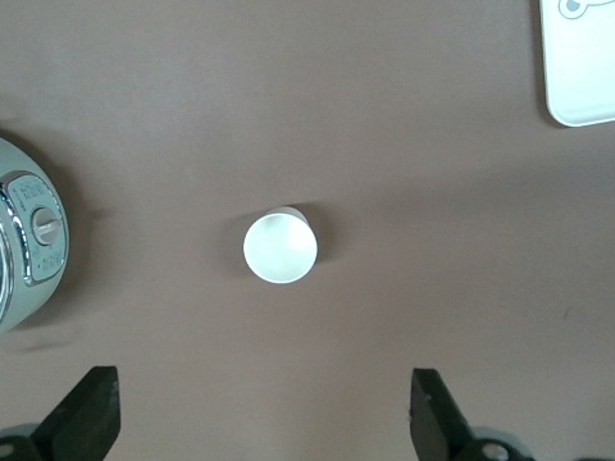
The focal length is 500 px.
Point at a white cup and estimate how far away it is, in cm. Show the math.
Position in the image: (279, 243)
Edge pixels: (264, 216), (296, 280)
Span in pixels = sqrt((296 - 264)**2 + (280 - 216)**2) = 72 px
Actual span ~ 7.5 cm
Distance = focal length * actual span / span in pixels = 500 * 7.5 / 72 = 52.1 cm
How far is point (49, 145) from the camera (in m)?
0.590
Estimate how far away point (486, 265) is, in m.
0.605
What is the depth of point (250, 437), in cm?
66.7
